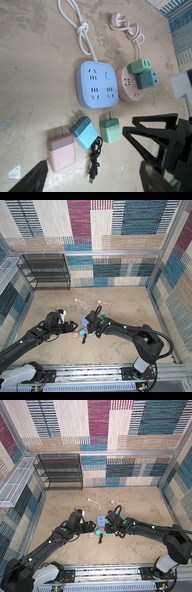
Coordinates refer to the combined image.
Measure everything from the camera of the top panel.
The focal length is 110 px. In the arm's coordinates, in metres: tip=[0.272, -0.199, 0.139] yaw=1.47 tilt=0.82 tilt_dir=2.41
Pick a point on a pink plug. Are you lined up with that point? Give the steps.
Pink plug: at (61, 153)
Where the gripper would land if lowered vertically: (56, 132)
Offset right in the image ≈ 0.002 m
Offset up in the image ≈ -0.026 m
Image right, in the arm's axes = (cos(yaw), sin(yaw)) = (cos(1.47), sin(1.47)) = (0.101, 0.995)
Image up, in the arm's axes = (-sin(yaw), cos(yaw)) = (-0.995, 0.101)
Move = offset right × image right + offset up × image up = 0.002 × (0.101, 0.995) + (-0.026) × (-0.995, 0.101) = (0.026, -0.001) m
New position = tip + move = (0.272, -0.199) + (0.026, -0.001) = (0.298, -0.200) m
Distance to move = √(0.026² + (-0.001)²) = 0.026 m
Lined up (within 0.02 m)? 0.026 ≥ 0.02, so no
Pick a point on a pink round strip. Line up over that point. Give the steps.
Pink round strip: at (130, 89)
Where the gripper would land if lowered vertically: (56, 132)
Offset right in the image ≈ 0.187 m
Offset up in the image ≈ 0.090 m
Image right, in the arm's axes = (cos(yaw), sin(yaw)) = (cos(1.47), sin(1.47)) = (0.101, 0.995)
Image up, in the arm's axes = (-sin(yaw), cos(yaw)) = (-0.995, 0.101)
Move = offset right × image right + offset up × image up = 0.187 × (0.101, 0.995) + 0.090 × (-0.995, 0.101) = (-0.071, 0.195) m
New position = tip + move = (0.272, -0.199) + (-0.071, 0.195) = (0.201, -0.004) m
Distance to move = √((-0.071)² + 0.195²) = 0.208 m
Lined up already (within 0.02 m)? 0.208 ≥ 0.02, so no
